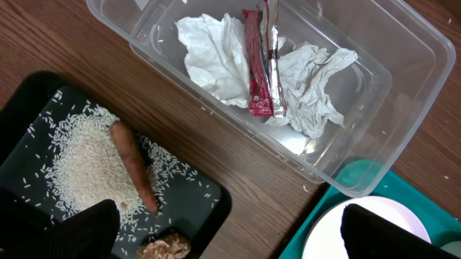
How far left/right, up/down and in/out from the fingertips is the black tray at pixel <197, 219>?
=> 45 millimeters left / 169 millimeters down / 154 millimeters forward
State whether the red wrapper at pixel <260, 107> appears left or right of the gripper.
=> Right
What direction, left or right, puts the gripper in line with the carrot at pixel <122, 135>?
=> Left
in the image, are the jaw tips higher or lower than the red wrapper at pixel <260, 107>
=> Lower
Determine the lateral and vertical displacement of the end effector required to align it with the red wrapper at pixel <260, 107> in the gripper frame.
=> 33 millimeters right / 22 millimeters down
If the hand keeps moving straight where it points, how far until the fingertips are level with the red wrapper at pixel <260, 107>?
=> 182 millimeters
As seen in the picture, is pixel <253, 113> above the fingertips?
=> Yes
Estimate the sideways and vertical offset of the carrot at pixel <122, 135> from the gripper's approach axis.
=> 127 millimeters left / 53 millimeters down
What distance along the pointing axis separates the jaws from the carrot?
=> 170 millimeters
